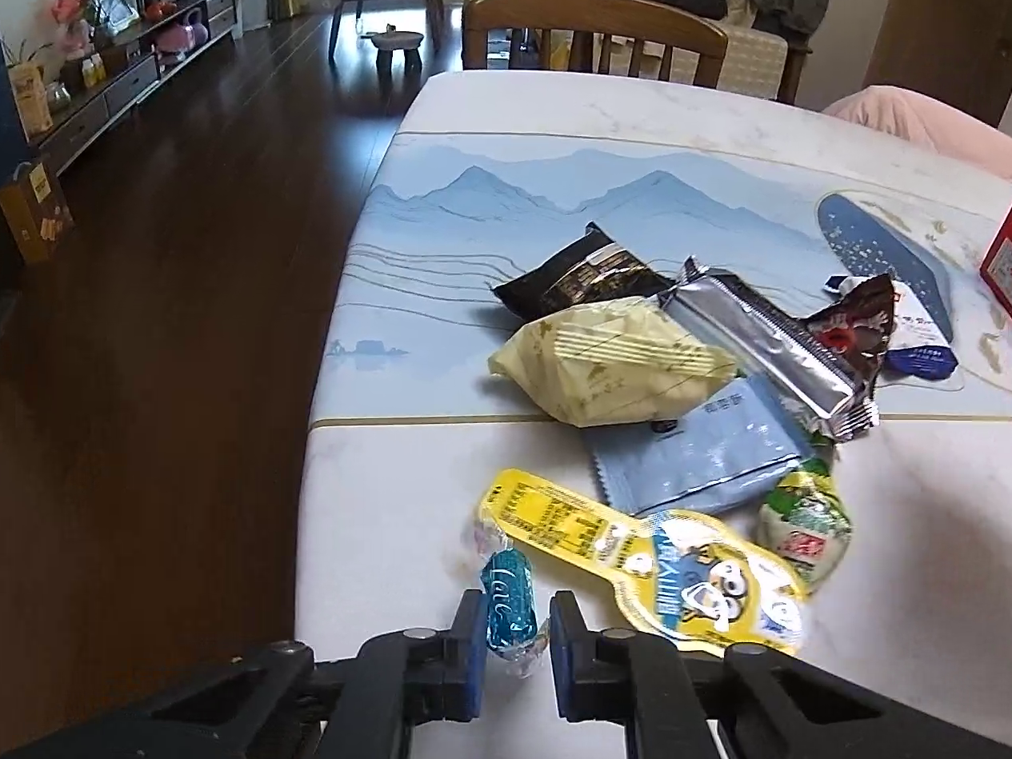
If pixel rows were numbered from the bottom of the photo upward, which of the light blue packet at (708, 461) or the black packet at (593, 269) would sit on a higher-numbered row? Answer: the black packet
To centre the light blue packet at (708, 461) in a zoomed-in view, which direction should the view window pan, right or left? Answer: right
Does the left side of the frame lie nearer to the light blue packet at (708, 461) than the right side does? Answer: no
